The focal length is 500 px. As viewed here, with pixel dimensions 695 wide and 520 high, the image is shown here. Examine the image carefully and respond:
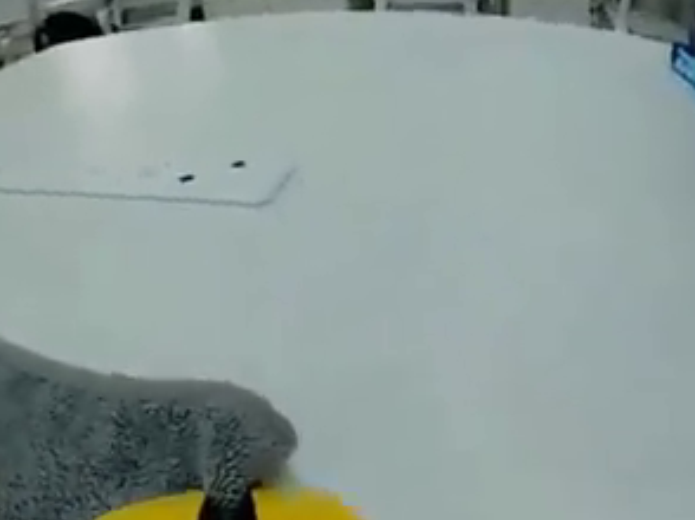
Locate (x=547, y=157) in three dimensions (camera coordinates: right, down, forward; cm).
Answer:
(13.5, -6.6, 31.1)

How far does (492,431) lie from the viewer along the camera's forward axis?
0.155 meters

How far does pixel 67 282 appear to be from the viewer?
21.9 cm

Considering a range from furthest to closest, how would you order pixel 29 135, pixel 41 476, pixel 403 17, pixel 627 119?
pixel 403 17, pixel 29 135, pixel 627 119, pixel 41 476

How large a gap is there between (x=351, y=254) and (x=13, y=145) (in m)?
0.366

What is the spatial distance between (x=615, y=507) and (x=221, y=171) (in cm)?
27.7

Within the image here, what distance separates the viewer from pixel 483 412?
0.529 feet

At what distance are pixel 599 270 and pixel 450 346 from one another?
92mm

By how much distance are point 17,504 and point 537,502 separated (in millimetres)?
149

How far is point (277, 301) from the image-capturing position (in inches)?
8.17

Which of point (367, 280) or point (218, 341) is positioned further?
point (367, 280)

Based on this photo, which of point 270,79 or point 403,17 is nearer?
point 270,79

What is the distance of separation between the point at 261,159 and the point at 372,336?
0.169m

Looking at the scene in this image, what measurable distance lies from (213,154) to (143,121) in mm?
118

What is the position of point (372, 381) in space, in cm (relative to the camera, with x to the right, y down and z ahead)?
(1.0, 4.2, 17.3)

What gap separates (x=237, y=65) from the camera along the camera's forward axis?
0.521 meters

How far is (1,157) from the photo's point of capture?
37.3 cm

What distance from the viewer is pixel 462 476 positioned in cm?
14.2

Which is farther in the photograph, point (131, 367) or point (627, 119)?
point (627, 119)

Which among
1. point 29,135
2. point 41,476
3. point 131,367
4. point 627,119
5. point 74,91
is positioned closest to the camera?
point 41,476

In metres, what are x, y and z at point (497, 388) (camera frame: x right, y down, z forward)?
(0.055, 0.044, 0.168)

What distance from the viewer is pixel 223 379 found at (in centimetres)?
17.3

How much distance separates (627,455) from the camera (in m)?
0.143
